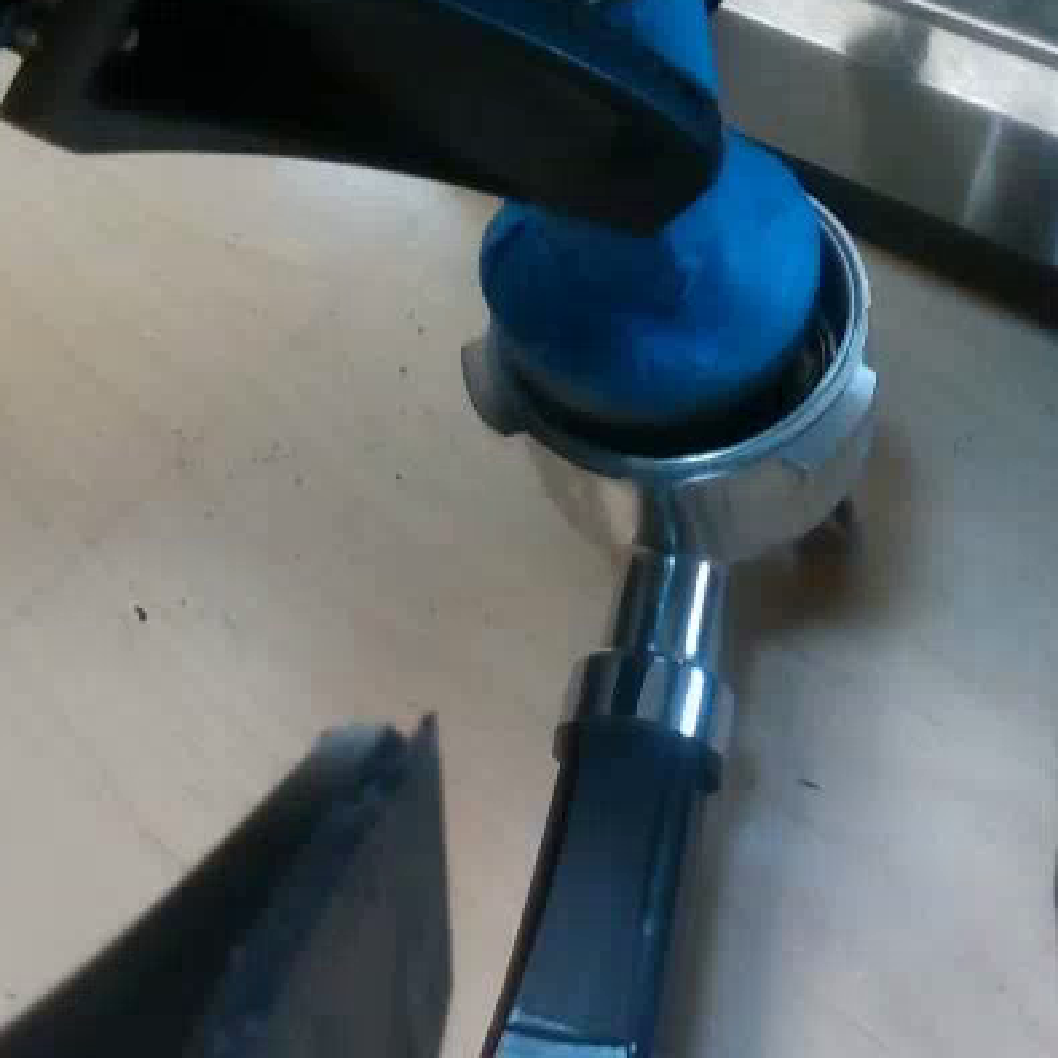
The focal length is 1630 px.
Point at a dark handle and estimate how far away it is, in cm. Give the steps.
Location: (593, 952)
Edges: (535, 882), (676, 916)
Size in pixels = √((676 - 535)² + (916 - 882)²) = 145 px
True size ≈ 2.0 cm
Depth = focal length × true size / size in pixels = 1630 × 2.0 / 145 = 22.5 cm
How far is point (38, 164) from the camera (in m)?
0.392
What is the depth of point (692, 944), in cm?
25.7
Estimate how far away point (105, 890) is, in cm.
27.4
